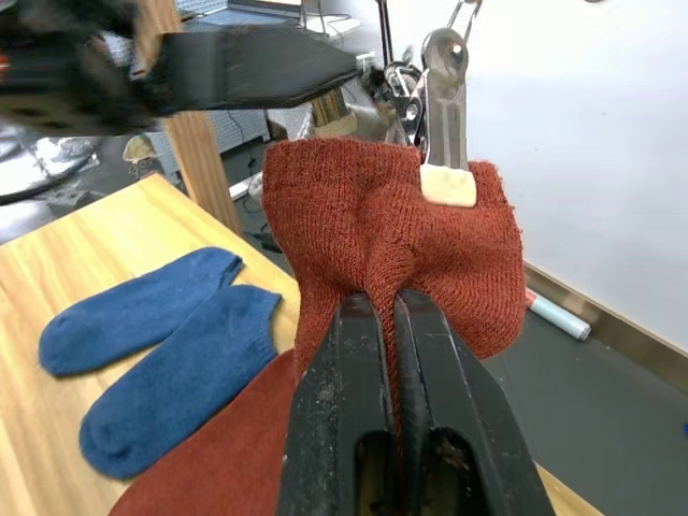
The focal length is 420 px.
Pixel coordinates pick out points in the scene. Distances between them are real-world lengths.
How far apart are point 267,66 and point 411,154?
59 mm

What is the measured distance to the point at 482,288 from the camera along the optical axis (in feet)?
0.381

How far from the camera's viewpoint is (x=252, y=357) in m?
0.320

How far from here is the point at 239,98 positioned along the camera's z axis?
13.4 centimetres

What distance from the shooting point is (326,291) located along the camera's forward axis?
11.4 cm

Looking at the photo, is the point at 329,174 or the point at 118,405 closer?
the point at 329,174

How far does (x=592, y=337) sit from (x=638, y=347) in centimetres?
10.2

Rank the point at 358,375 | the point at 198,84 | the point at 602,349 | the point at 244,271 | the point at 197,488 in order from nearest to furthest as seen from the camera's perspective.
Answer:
the point at 358,375 → the point at 198,84 → the point at 197,488 → the point at 244,271 → the point at 602,349

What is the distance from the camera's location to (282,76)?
0.134 m

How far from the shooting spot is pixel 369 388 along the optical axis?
64 mm

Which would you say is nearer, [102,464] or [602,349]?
[102,464]

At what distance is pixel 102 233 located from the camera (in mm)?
463

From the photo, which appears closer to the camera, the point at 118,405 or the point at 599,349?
the point at 118,405

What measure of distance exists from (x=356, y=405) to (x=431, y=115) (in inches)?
3.70

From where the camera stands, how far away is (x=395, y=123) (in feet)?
0.481

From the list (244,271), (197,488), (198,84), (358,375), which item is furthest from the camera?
(244,271)

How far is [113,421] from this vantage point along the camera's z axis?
282mm

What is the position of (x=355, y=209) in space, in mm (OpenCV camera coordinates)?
(3, -12, 109)

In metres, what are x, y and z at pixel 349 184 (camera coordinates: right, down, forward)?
(0.001, -0.018, 0.109)

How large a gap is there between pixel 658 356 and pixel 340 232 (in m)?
1.128

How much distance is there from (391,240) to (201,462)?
0.771ft

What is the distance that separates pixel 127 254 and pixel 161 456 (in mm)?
235

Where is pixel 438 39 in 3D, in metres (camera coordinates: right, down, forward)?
(0.028, -0.064, 0.124)
